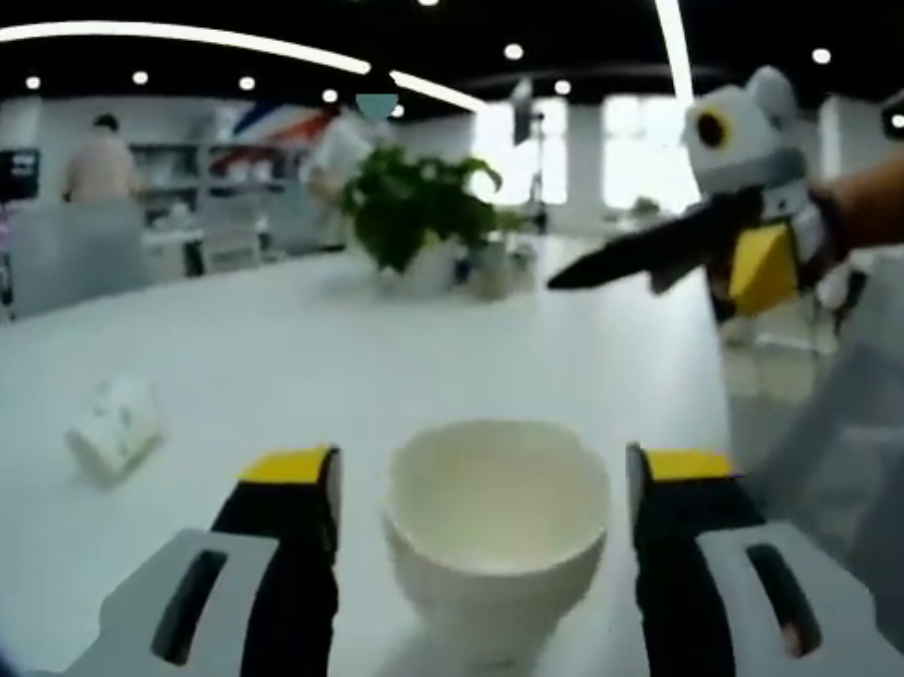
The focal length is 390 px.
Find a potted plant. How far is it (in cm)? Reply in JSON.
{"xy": [416, 214], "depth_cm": 70.0}
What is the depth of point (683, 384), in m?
0.398
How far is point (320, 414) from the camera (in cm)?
33.5
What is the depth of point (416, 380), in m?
0.420
